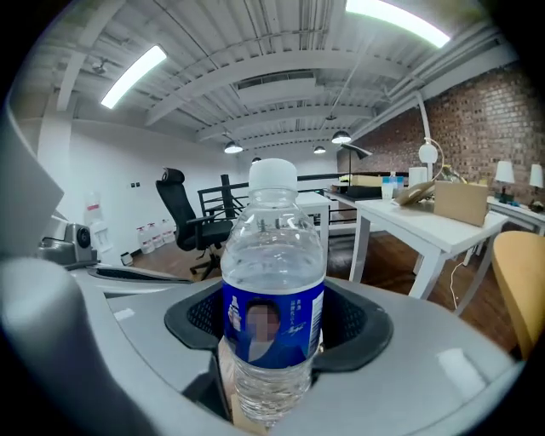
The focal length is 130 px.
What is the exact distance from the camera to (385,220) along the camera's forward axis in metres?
0.432

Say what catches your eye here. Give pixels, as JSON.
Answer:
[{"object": "bottle", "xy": [273, 280]}]

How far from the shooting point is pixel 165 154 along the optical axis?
7.491 feet

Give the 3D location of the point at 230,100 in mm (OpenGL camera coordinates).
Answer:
(-999, 2523, -2153)

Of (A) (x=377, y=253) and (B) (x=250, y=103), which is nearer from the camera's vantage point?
(A) (x=377, y=253)

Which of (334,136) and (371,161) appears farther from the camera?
(371,161)

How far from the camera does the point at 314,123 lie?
372.7 cm

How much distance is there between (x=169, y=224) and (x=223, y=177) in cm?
168.6

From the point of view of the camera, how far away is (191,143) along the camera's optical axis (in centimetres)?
301.8

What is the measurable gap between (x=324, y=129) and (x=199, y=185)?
483.3cm

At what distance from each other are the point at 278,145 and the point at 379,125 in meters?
3.806

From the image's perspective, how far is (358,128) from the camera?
3.396 metres

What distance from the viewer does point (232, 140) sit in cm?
434.9

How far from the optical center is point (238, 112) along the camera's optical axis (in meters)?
2.736

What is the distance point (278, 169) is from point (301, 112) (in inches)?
147.72

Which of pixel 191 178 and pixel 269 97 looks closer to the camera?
pixel 269 97

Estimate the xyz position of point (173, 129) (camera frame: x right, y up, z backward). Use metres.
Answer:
(-2.591, 2.170, -2.340)

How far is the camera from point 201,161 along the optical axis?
348.7 cm
